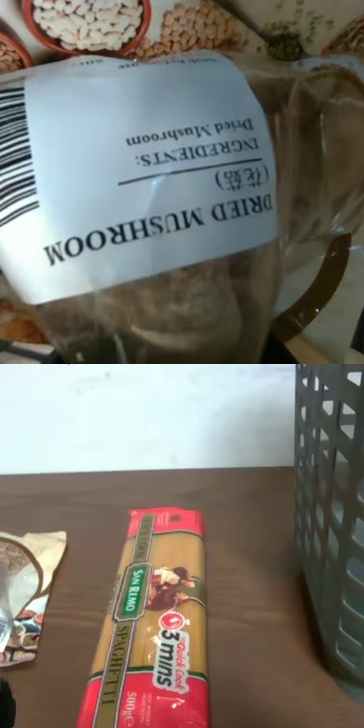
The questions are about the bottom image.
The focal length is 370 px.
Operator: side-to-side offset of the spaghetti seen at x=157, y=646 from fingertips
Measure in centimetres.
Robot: left: 2.2
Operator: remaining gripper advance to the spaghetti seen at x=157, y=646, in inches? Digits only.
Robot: 5.8
